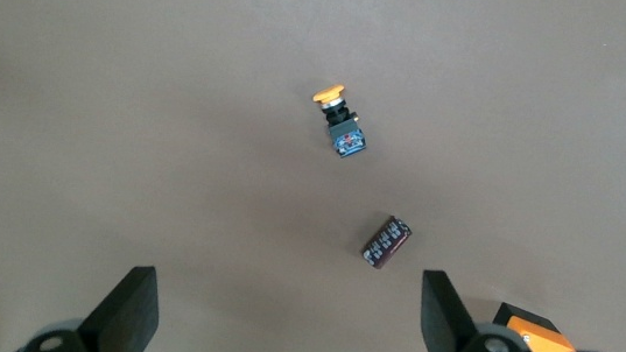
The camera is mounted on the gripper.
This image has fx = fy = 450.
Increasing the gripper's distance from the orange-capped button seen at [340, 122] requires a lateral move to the left.
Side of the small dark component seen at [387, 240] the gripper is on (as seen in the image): left
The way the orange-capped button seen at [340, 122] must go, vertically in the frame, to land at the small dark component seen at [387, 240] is down.
